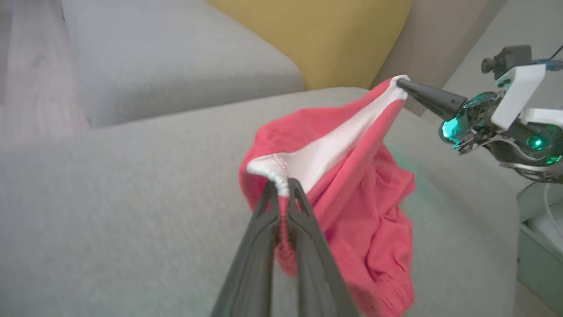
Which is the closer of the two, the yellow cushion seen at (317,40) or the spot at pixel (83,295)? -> the spot at pixel (83,295)
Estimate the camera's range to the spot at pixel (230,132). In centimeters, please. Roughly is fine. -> 31 centimeters
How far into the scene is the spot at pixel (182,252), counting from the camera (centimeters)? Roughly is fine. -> 17 centimeters
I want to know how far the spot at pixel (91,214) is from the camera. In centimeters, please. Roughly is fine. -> 18 centimeters
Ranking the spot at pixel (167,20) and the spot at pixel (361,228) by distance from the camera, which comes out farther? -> the spot at pixel (167,20)
